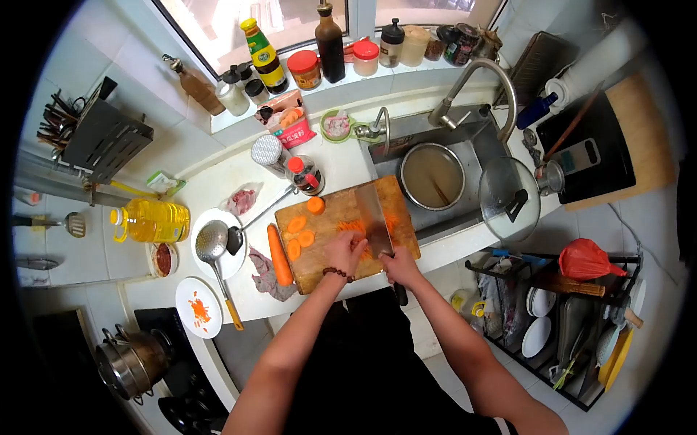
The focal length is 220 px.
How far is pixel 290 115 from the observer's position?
0.593 meters

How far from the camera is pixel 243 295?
0.689 m

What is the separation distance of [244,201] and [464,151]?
3.204 ft

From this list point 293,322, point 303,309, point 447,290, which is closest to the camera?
point 293,322

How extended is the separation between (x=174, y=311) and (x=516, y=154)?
5.219ft

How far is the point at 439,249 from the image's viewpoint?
2.244ft

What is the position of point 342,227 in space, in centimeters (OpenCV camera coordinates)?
(-1.8, 3.1, 65.2)

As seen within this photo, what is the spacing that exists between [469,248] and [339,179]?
1.619ft

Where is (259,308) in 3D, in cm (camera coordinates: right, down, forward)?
(-30.6, 31.2, 67.7)

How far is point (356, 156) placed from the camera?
70.4 centimetres

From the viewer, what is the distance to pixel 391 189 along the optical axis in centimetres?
66.8

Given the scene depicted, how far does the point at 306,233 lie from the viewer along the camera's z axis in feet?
2.146

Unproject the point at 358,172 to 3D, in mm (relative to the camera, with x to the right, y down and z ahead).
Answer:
(32, -144, 699)

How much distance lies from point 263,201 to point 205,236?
243 mm

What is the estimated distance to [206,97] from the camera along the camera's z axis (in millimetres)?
471

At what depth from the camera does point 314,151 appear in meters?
0.716

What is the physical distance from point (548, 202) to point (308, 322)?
97.9 centimetres

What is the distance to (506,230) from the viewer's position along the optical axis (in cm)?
64.5

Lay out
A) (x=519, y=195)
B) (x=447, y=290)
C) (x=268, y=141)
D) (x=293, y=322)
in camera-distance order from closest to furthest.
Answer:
(x=293, y=322), (x=268, y=141), (x=519, y=195), (x=447, y=290)

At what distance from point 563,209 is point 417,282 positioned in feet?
3.665

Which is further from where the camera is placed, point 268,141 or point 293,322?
point 268,141

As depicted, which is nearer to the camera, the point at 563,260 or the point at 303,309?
the point at 303,309
